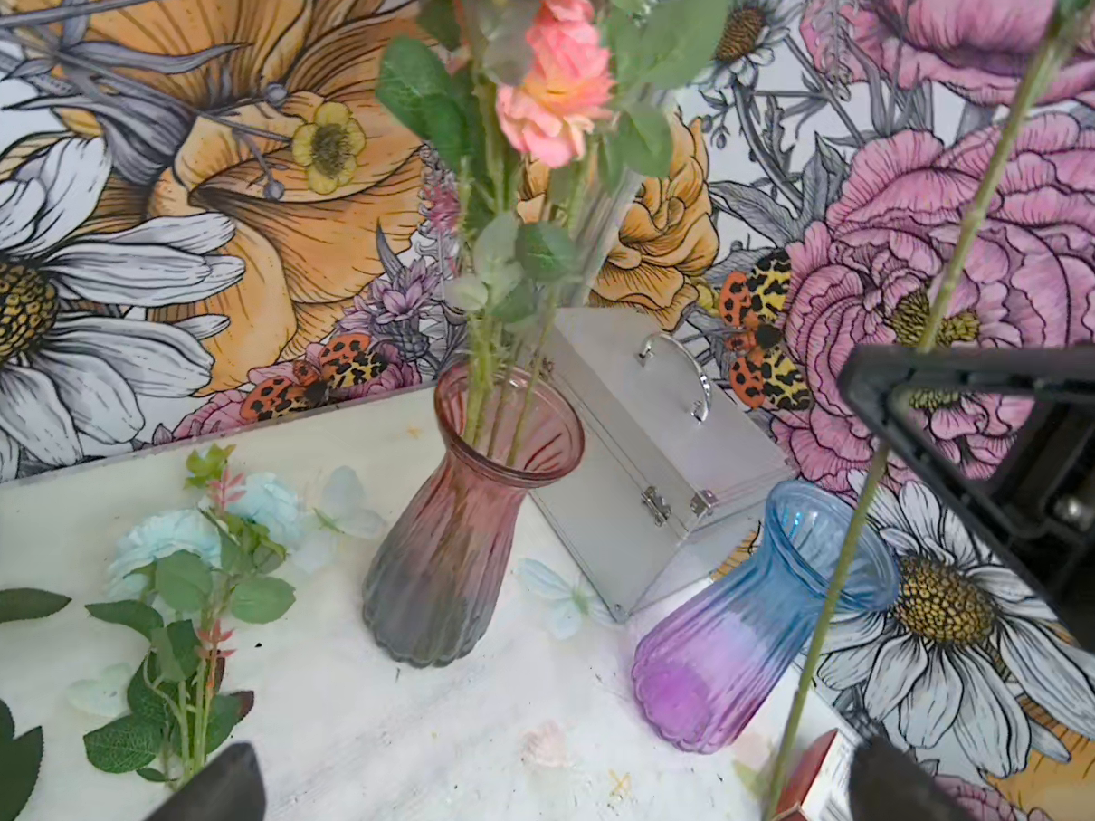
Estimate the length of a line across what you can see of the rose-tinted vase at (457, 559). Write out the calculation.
True size ≈ 22.7 cm
Endpoints: (419, 665), (525, 373)
Size in the image = √((525 − 419)² + (665 − 373)²) = 311 px
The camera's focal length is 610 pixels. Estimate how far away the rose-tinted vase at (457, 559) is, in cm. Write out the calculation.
Distance = focal length × true size / size in the image = 610 × 22.7 / 311 = 44.5 cm
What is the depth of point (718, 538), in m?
0.584
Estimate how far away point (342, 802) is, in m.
0.394
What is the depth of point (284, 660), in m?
0.440
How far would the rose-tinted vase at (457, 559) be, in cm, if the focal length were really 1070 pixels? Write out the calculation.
Distance = focal length × true size / size in the image = 1070 × 22.7 / 311 = 78.1 cm
